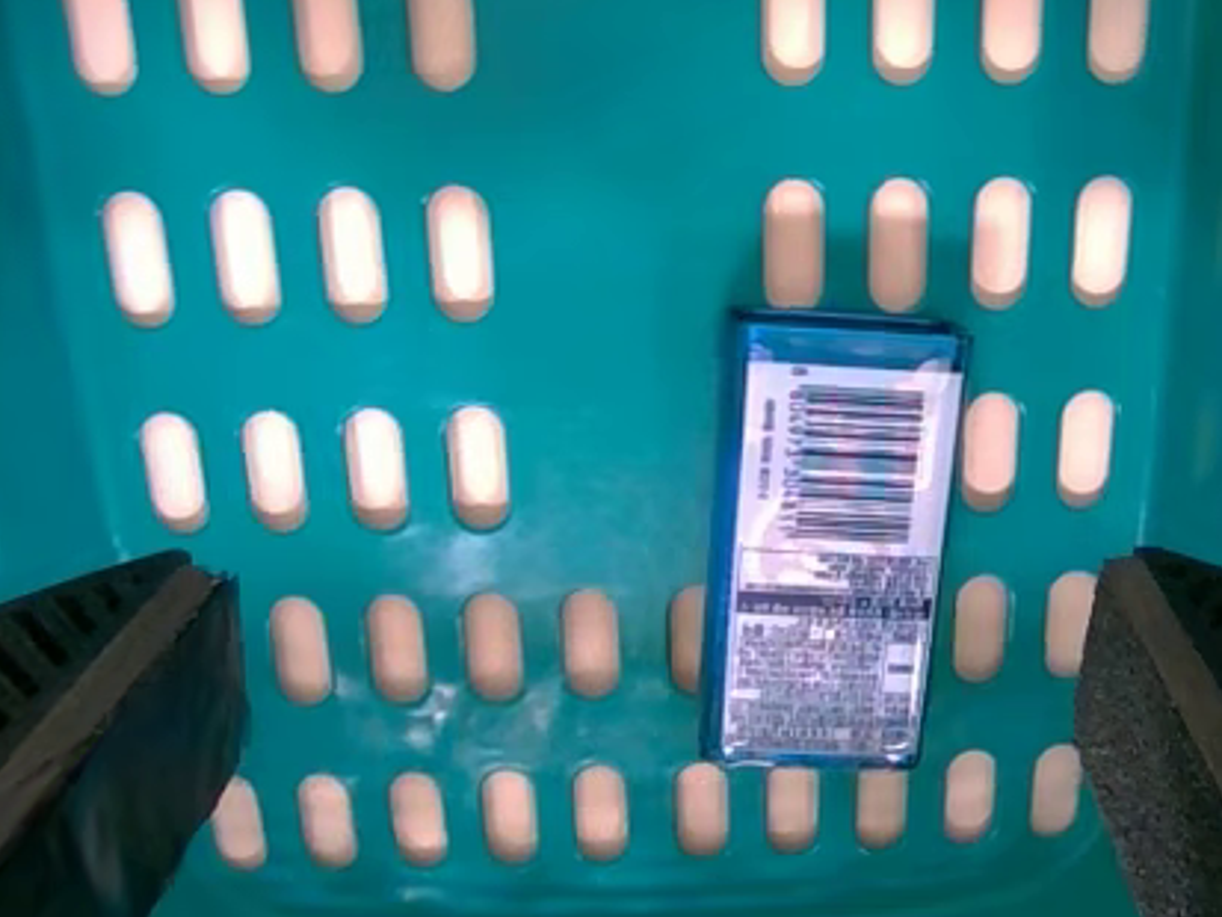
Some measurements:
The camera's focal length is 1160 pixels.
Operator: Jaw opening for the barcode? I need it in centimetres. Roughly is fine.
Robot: approximately 2 cm
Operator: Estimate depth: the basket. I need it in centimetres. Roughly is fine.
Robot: approximately 19 cm
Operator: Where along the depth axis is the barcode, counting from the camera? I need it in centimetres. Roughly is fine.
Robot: approximately 19 cm
